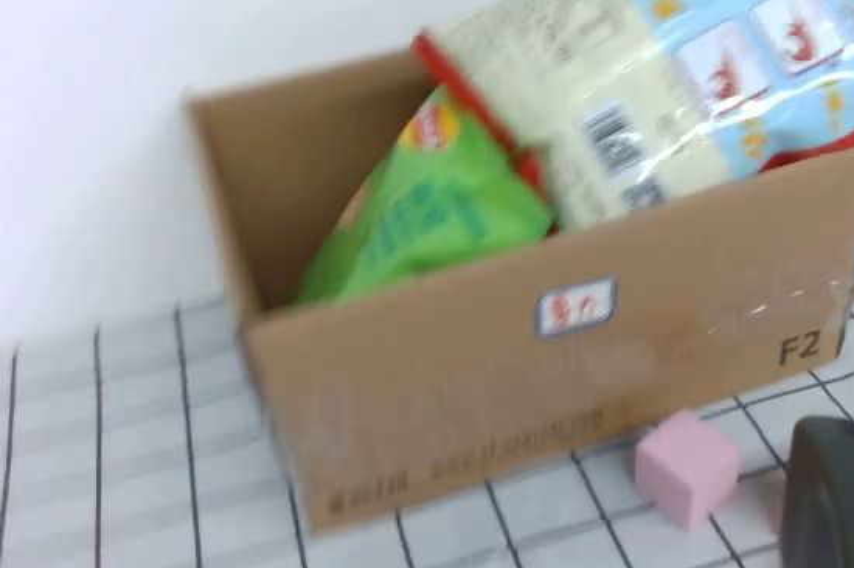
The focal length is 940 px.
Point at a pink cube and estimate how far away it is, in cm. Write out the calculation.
Location: (687, 469)
Endpoints: (650, 430), (723, 503)
Apparent size = √((723 − 650)² + (503 − 430)²) = 103 px
Real size ≈ 4.9 cm
Depth = focal length × real size ÷ apparent size = 940 × 4.9 ÷ 103 = 44.7 cm
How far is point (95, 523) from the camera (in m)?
0.491
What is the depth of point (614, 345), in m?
0.448
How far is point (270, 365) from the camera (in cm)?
38.6
